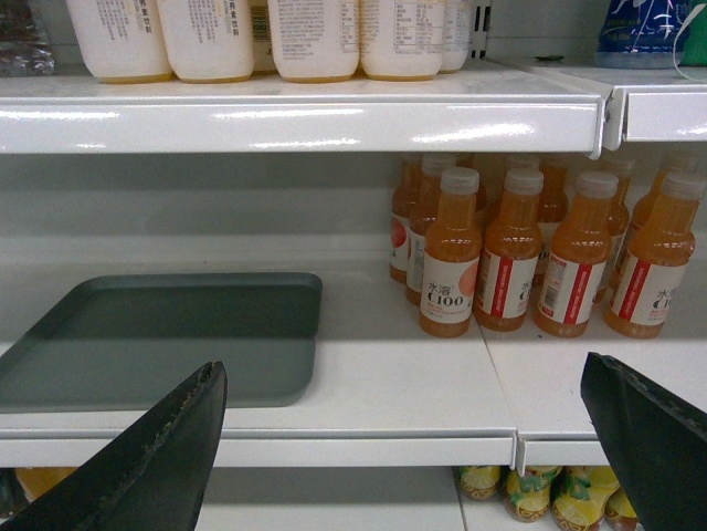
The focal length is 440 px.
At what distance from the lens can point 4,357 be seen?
1.599 feet

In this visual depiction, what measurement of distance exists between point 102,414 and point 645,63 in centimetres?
60.5

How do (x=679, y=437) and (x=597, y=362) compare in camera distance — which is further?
(x=597, y=362)

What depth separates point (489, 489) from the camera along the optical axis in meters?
0.627

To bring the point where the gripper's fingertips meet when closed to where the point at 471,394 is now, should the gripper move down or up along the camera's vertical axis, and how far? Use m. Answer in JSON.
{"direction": "down", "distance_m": 0.102}

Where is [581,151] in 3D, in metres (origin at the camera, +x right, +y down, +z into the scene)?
(0.133, -0.073, 0.266)

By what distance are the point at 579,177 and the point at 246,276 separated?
446 mm

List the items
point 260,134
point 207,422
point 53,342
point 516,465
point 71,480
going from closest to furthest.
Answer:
point 71,480 → point 207,422 → point 260,134 → point 516,465 → point 53,342

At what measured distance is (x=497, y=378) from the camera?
47.3 centimetres

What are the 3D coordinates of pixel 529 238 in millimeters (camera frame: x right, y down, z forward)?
(186, -37, 490)

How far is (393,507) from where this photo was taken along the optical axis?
0.636 m

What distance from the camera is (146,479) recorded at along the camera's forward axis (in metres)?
0.068

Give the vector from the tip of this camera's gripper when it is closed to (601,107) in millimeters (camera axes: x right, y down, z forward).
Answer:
(132, -119, 157)

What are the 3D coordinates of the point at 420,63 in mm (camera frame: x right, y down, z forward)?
(42, -150, 319)

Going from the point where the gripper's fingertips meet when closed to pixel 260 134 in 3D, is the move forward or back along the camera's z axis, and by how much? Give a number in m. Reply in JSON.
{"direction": "forward", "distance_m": 0.155}

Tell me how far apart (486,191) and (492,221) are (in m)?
0.044

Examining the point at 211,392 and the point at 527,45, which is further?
the point at 527,45

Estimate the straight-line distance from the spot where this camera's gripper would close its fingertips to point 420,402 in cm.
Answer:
35.9

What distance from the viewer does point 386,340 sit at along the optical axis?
1.726 feet

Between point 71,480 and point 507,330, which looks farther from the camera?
point 507,330

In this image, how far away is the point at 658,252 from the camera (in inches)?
18.88

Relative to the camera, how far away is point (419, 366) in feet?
1.599

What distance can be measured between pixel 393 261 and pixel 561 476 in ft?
1.193

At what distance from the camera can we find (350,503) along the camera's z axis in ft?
2.114

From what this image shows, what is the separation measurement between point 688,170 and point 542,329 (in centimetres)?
22.9

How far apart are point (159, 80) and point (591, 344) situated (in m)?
0.518

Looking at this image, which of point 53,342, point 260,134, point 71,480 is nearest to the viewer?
point 71,480
